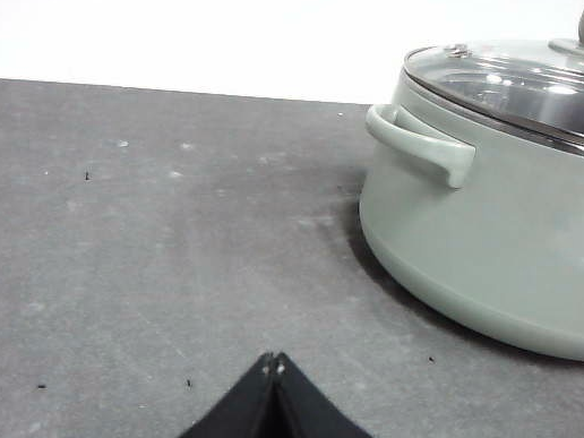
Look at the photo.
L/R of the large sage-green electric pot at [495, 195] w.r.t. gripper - Right.
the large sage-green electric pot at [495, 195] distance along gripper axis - 6 in.
